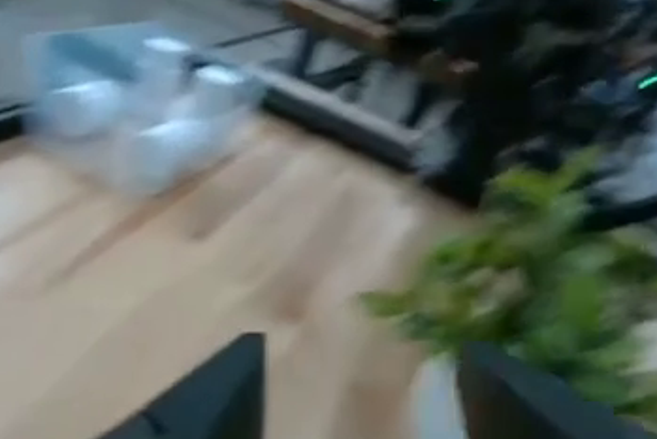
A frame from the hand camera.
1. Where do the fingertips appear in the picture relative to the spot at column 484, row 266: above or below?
In the picture, the fingertips are below the spot at column 484, row 266.
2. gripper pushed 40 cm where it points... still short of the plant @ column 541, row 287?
No
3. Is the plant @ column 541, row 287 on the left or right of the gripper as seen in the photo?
From what I can see, right.
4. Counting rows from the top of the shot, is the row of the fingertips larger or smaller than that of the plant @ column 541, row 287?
The row number is larger for the fingertips.
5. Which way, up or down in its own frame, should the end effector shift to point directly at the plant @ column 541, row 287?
Move down.
